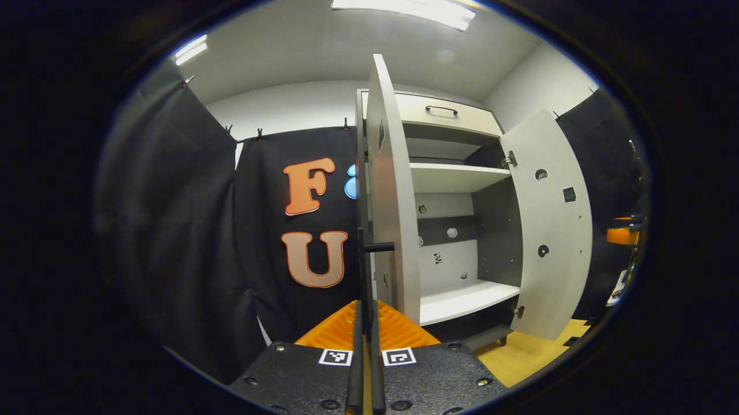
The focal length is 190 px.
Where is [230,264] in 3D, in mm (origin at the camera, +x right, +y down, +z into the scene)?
(-527, 234, 533)

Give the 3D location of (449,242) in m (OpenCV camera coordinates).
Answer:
(0.220, 0.097, 0.458)

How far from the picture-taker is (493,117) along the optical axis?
31.2cm

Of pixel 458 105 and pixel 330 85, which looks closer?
pixel 458 105

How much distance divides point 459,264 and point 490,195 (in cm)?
22.7

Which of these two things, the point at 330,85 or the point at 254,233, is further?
the point at 330,85

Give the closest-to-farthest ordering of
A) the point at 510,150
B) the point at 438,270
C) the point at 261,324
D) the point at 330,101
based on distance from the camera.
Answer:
the point at 510,150
the point at 438,270
the point at 261,324
the point at 330,101

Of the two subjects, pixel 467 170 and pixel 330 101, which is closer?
pixel 467 170

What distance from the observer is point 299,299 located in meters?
0.60

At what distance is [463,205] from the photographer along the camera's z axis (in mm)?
467

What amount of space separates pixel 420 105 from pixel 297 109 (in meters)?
0.82

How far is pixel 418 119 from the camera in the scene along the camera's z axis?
282 millimetres

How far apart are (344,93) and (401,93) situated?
0.80 meters

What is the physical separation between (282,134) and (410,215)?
738 millimetres

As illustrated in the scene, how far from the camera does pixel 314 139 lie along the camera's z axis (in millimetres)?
645

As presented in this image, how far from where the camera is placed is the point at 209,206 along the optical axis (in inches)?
19.04

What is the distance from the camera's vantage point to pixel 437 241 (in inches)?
17.99

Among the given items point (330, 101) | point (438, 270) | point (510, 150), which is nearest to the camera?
point (510, 150)

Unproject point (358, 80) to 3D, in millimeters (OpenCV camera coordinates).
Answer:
(-62, -957, 907)

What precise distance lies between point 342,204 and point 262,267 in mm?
420

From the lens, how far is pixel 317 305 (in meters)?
0.61

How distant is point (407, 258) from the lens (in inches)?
4.21

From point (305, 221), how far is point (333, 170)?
0.23 m
